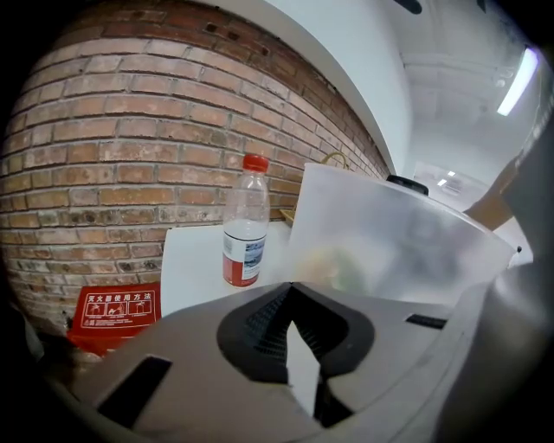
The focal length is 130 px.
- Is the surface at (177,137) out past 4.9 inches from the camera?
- yes
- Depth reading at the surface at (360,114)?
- I'd say 21.7 inches.
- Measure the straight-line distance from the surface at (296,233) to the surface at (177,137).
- I get 14.7 inches.
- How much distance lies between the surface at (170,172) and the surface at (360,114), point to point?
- The distance is about 35.8 inches.
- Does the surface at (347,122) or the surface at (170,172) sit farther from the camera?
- The surface at (347,122).
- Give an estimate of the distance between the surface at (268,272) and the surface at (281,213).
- roughly 12.7 inches
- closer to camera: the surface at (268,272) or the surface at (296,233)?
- The surface at (296,233).
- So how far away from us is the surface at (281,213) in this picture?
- Close to 22.1 inches.
